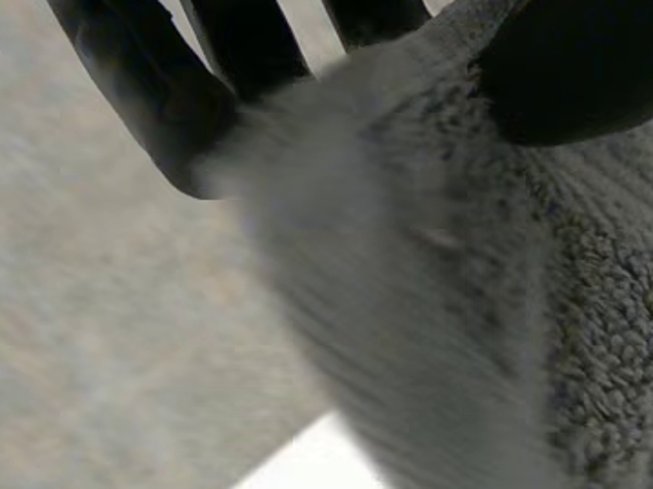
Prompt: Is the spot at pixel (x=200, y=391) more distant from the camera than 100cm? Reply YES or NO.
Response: NO

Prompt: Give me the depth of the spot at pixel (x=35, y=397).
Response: Looks like 61.1cm.

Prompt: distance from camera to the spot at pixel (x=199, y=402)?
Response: Estimated at 63.0cm.

